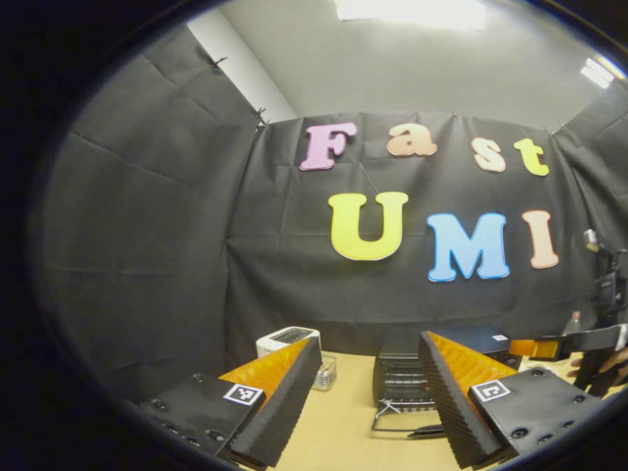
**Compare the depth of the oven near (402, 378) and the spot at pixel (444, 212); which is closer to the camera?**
The oven near (402, 378).

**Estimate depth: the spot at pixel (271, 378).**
8.9 cm.

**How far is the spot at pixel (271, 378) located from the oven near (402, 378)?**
55.8 cm.

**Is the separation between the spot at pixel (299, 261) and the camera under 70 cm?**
No.

